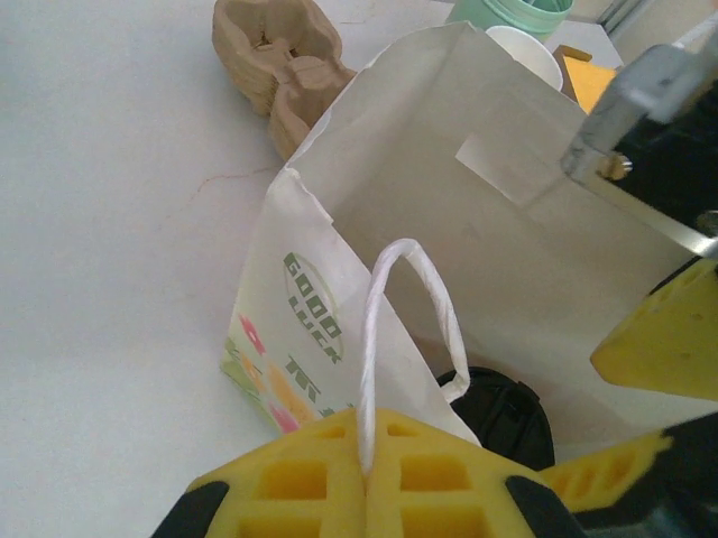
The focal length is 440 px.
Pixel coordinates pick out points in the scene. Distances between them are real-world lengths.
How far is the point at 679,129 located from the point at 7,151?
444 mm

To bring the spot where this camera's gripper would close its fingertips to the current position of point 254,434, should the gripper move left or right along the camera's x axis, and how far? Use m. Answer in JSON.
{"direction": "left", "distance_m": 0.080}

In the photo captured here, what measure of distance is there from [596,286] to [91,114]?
0.42m

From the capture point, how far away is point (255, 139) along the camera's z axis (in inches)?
17.14

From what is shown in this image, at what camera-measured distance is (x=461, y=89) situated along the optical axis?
17.8 centimetres

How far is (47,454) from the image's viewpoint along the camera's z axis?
283 mm

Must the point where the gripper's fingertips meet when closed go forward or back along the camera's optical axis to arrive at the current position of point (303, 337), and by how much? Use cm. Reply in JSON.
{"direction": "forward", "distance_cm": 5.2}

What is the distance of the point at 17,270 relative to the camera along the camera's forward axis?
32.1 centimetres

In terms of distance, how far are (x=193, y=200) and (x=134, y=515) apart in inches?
9.62

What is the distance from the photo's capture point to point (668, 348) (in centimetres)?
16.0

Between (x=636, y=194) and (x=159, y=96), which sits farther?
(x=159, y=96)

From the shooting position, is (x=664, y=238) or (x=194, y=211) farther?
(x=194, y=211)

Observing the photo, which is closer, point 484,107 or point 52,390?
point 484,107

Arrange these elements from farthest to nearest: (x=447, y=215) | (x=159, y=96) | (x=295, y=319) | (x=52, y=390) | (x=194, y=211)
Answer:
(x=159, y=96) → (x=194, y=211) → (x=52, y=390) → (x=447, y=215) → (x=295, y=319)

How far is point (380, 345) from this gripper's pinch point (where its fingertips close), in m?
0.02

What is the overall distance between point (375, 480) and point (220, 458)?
289 millimetres

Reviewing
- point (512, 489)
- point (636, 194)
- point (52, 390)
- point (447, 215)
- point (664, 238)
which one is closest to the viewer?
point (512, 489)

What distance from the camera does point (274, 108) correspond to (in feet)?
1.22

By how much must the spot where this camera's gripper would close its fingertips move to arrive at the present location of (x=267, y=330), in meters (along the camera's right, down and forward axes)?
(-0.037, -0.011, 0.078)

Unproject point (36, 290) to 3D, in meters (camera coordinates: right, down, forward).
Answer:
(-0.237, 0.017, 0.319)

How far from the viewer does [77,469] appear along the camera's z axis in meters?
0.28

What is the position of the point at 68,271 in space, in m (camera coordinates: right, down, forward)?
(-0.221, 0.003, 0.332)

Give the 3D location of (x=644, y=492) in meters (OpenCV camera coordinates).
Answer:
(0.058, 0.046, 0.089)

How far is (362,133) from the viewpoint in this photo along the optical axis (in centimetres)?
17.3

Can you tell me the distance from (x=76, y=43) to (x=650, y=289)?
0.51m

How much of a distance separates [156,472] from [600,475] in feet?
0.95

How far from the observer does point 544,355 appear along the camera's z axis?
0.26 meters
